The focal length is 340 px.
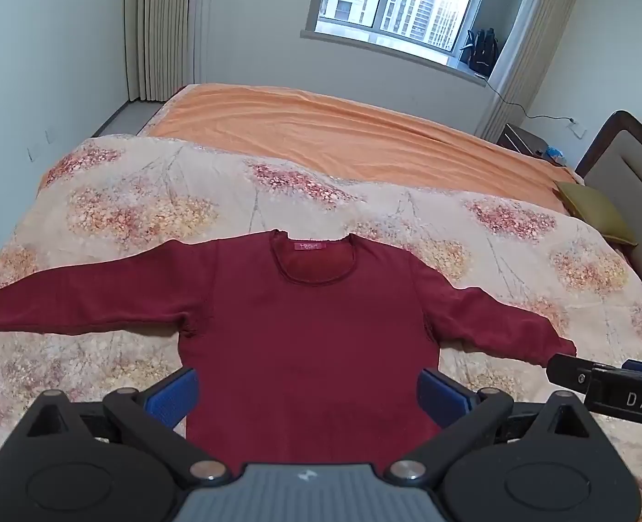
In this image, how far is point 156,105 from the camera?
2.302 m

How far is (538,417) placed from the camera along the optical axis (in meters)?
0.072

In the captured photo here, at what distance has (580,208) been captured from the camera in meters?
1.239

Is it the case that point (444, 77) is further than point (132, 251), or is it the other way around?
point (444, 77)

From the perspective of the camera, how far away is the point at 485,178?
1265 millimetres

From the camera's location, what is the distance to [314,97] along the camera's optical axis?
1.401 m

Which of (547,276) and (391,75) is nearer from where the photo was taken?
(547,276)

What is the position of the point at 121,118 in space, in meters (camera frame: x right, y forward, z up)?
(-1.489, 2.104, 1.113)

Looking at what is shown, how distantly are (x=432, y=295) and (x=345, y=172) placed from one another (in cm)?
57.3

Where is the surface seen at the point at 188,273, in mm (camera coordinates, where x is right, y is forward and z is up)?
(-213, 523, -18)

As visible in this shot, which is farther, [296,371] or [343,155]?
[343,155]

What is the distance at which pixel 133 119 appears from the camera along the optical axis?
6.900 ft

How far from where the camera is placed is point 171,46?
2014 millimetres

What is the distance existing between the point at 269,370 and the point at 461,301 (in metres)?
0.380

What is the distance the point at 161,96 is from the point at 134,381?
2.604 m

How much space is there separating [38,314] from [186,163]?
1.409 ft

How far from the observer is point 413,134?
1.355 meters
